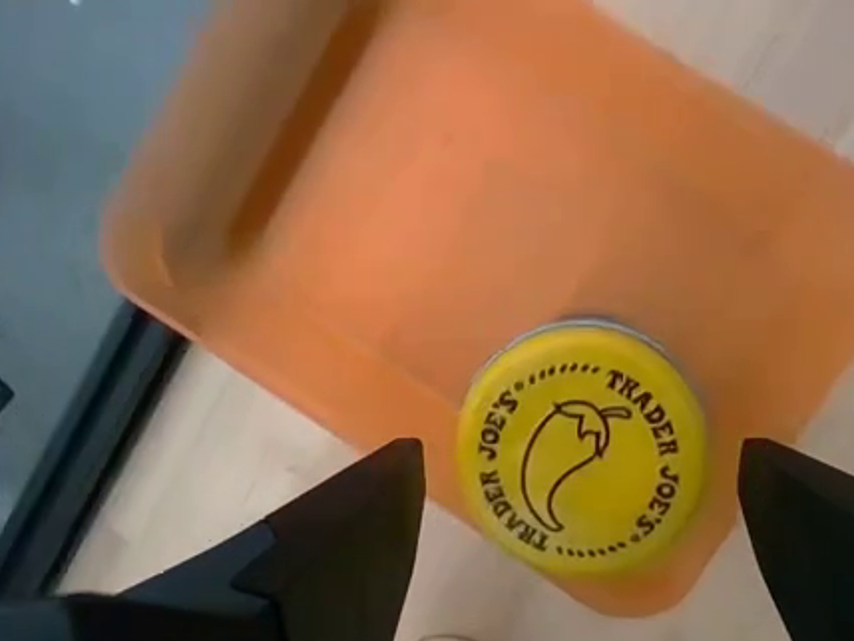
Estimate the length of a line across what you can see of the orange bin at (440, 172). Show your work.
Actual size ≈ 21.6 cm
Opposite edges: (202, 38), (795, 436)
Size in pixels = √((795 - 202)² + (436 - 38)²) = 714 px
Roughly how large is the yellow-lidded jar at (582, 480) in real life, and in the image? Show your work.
Actual size ≈ 4.8 cm
Opposite edges: (582, 321), (582, 574)
Size in pixels = 574 - 321 = 253 px
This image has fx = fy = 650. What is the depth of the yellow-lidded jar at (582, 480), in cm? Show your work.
Depth = focal length · actual size / size in pixels = 650 · 4.8 / 253 = 12.3 cm
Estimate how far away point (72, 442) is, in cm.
23.3
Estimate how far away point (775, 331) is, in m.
0.218
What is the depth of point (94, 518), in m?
0.254
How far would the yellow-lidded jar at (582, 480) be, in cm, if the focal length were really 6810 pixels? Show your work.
Depth = focal length · actual size / size in pixels = 6810 · 4.8 / 253 = 129.2 cm
